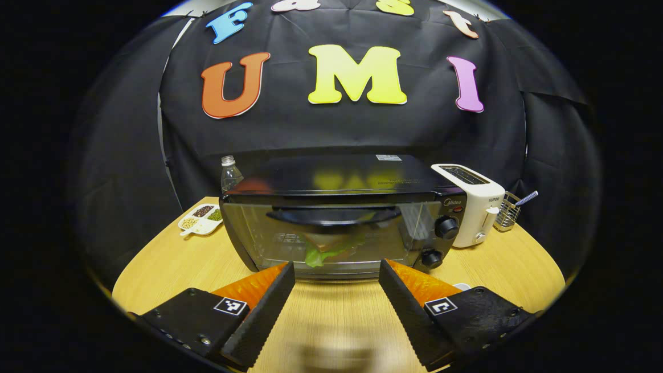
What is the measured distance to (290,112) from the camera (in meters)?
0.540

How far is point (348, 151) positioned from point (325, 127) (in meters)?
0.116

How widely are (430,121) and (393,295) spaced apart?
24.66 inches

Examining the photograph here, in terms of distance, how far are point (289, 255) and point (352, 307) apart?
0.452 feet

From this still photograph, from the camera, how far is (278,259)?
26.0 centimetres

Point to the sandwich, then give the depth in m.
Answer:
(325, 251), 0.246 m

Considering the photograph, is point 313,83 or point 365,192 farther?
point 313,83

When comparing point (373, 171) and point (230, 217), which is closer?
point (230, 217)

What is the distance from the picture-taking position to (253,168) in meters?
0.597

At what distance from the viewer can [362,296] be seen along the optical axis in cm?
24.0

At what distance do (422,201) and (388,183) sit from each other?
5.0 cm

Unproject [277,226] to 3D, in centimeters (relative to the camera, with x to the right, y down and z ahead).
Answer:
(-7.0, 5.9, 22.4)

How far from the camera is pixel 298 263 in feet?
0.850

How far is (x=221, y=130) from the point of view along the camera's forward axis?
0.557 metres

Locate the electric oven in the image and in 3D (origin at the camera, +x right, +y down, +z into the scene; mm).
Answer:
[342,214], at (12, 34, 193)

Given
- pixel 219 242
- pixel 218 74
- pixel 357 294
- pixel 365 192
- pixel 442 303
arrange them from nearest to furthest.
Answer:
1. pixel 442 303
2. pixel 365 192
3. pixel 357 294
4. pixel 219 242
5. pixel 218 74

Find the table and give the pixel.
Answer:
(166, 262)

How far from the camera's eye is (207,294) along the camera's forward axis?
0.217ft

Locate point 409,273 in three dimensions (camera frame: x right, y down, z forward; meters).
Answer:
(0.056, 0.072, 0.110)

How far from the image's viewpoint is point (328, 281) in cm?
27.7
